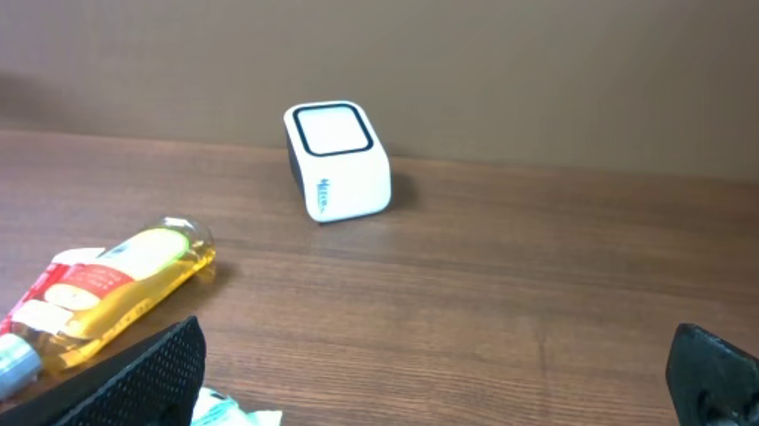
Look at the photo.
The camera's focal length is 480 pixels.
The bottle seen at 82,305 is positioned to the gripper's left.
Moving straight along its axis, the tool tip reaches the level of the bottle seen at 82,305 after 0.167 meters.
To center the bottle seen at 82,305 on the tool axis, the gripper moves 0.227 meters to the left and 0.133 meters down.
